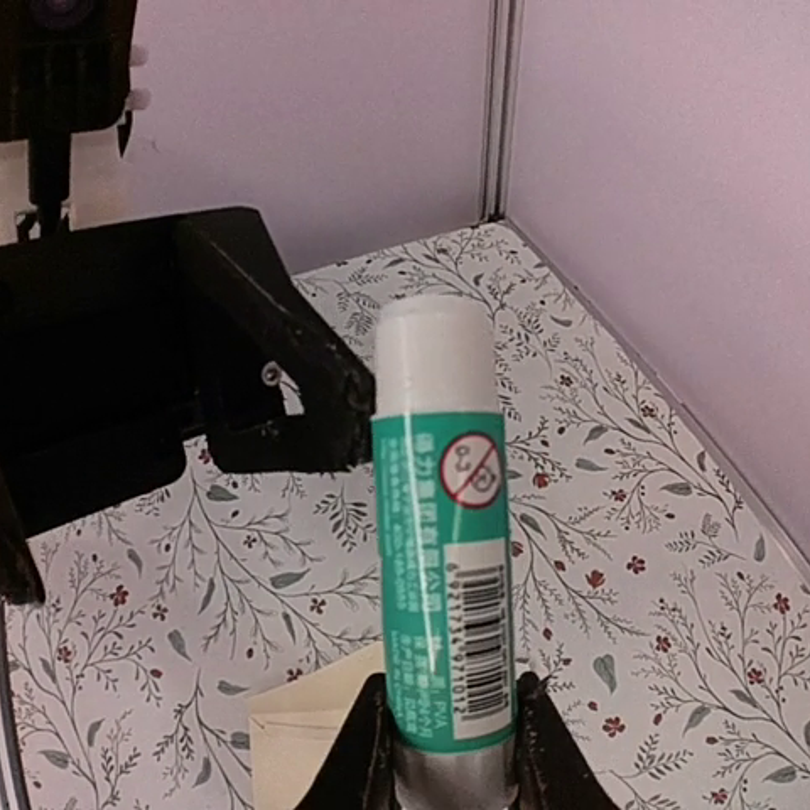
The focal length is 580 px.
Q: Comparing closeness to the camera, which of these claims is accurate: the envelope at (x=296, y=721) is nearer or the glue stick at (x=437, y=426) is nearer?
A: the glue stick is nearer
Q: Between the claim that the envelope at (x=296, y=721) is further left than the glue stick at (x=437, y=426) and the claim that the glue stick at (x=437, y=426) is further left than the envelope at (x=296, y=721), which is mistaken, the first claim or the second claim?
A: the second claim
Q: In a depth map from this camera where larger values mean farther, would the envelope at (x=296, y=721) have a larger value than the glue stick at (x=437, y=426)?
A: yes
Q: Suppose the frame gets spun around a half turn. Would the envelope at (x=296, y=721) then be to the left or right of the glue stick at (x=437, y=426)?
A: right
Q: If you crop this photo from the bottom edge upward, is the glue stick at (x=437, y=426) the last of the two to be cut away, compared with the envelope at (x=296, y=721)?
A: yes
